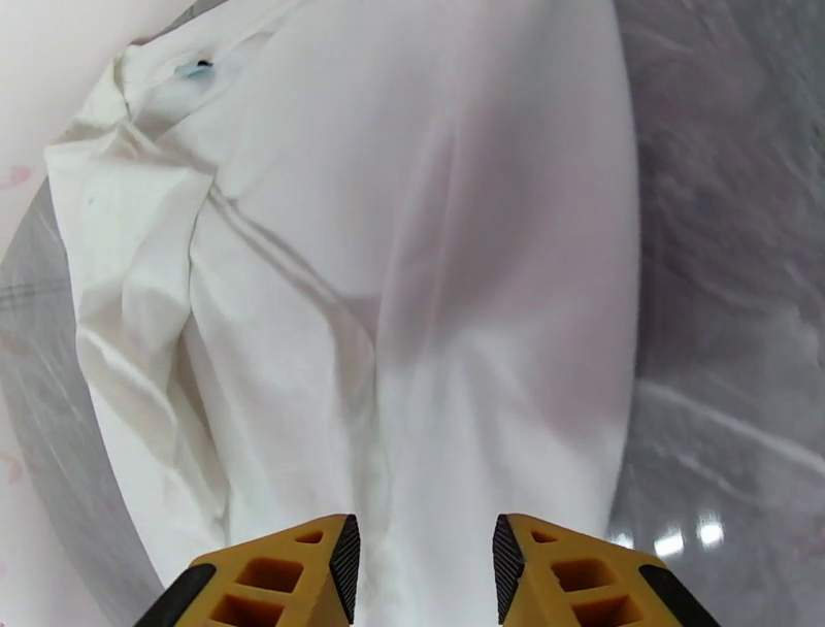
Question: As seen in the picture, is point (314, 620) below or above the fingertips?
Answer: Below.

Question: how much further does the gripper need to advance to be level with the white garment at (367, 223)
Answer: About 7.5 cm.

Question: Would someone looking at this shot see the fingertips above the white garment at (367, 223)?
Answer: No.

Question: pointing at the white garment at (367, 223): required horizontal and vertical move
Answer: 2.0 cm to the left, 4.9 cm up.

